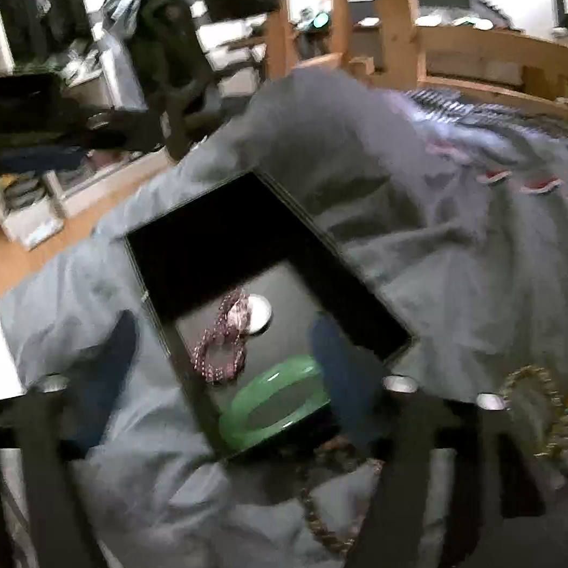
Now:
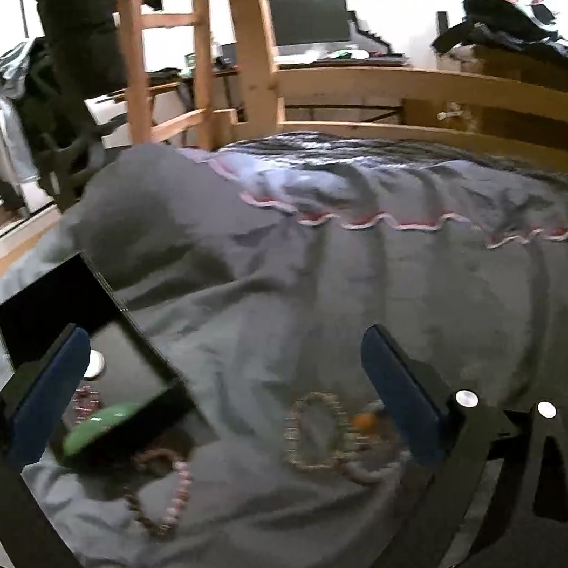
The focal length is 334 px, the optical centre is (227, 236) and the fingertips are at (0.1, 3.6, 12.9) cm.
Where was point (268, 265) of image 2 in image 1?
[461, 215]
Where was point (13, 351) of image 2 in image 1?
[152, 290]
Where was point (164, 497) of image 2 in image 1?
[352, 501]
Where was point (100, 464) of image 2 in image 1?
[265, 451]
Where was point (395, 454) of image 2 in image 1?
out of view
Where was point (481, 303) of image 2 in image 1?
out of view
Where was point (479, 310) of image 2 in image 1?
out of view
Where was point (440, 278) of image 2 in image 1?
out of view
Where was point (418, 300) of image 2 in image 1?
out of view
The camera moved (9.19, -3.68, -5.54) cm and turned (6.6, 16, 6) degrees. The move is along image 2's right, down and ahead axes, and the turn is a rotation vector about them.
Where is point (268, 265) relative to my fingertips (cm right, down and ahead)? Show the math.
In image 1: (461, 215)
Lens distortion: too large to triangulate
Depth by eye ≈ 37.1 cm
Right of the camera = (x - centre x) · depth / focal length = (268 - 227) · 37.1 / 334 = 4.6 cm
Down from the camera = (y - centre y) · depth / focal length = (265 - 236) · 37.1 / 334 = 3.2 cm
Offset = (right, down, depth) - fingertips = (4.6, 3.2, 37.1) - (0.1, 3.6, 12.9) = (4.5, -0.4, 24.2) cm
Between the fingers? no
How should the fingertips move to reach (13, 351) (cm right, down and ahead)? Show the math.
In image 1: (152, 290)
Lens distortion: too large to triangulate
Depth by eye ≈ 25.2 cm
Right of the camera ≈ -20.1 cm
Down from the camera ≈ 10.8 cm
Offset = (right, down, depth) - fingertips = (-20.1, 10.8, 25.2) - (0.1, 3.6, 12.9) = (-20.2, 7.2, 12.3) cm
Between the fingers? no
